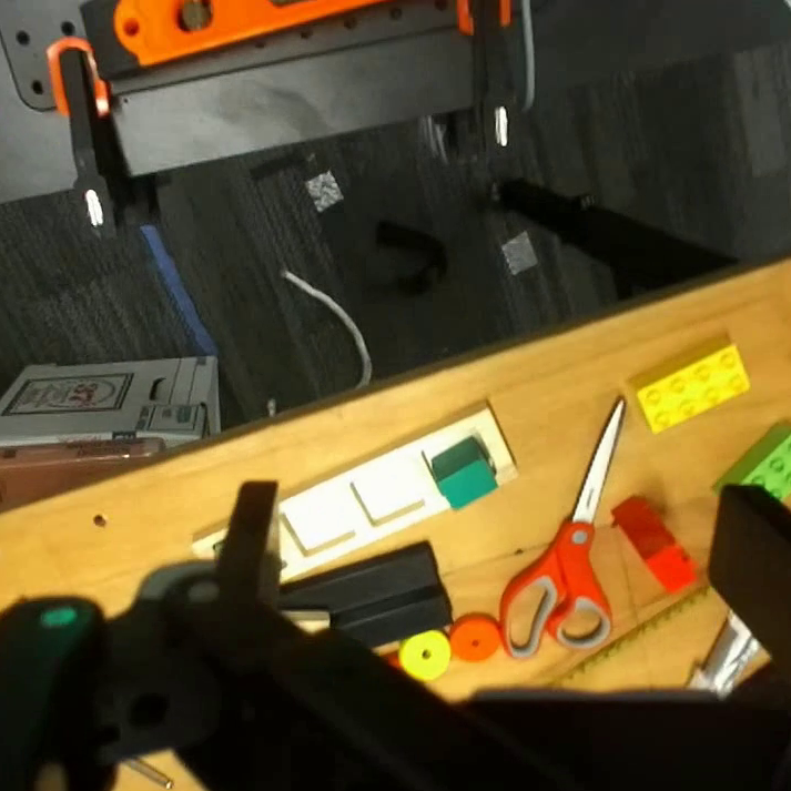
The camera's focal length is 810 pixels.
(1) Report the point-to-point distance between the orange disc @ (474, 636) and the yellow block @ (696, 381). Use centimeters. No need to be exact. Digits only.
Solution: 23
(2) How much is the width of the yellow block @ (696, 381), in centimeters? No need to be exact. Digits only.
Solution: 4
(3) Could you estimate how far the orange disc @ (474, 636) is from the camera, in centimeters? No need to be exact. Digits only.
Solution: 57
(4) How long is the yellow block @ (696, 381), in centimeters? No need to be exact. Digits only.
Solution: 7
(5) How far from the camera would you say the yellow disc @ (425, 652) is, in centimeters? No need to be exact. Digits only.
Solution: 58
